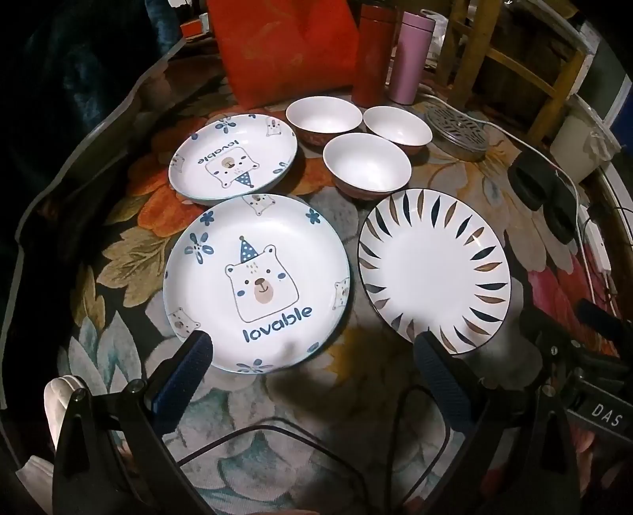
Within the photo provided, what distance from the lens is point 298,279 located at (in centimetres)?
25.4

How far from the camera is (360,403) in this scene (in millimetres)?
209

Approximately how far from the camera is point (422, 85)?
48.8cm

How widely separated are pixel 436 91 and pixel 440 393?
0.725 meters

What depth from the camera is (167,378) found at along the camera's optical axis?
0.066 metres

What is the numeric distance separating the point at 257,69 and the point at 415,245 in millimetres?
396

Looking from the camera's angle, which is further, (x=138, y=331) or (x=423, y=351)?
(x=138, y=331)

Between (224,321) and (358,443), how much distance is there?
7.26 inches

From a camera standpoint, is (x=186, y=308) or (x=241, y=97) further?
(x=241, y=97)

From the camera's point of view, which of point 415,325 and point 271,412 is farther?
point 415,325

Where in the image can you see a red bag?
(285, 48)

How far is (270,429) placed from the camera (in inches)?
7.69

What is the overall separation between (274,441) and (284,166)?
0.333m

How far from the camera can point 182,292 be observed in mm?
233

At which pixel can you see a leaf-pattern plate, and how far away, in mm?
(433,269), 266 mm

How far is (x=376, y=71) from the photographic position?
0.336 m

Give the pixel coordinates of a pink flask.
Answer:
(410, 60)

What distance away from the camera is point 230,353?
0.211 m

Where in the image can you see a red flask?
[372,52]

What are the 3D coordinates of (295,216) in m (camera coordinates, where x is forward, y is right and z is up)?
(0.267, -0.022, 0.052)

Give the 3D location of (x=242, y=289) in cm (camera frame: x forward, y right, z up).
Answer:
(24.8, -7.7, -2.7)
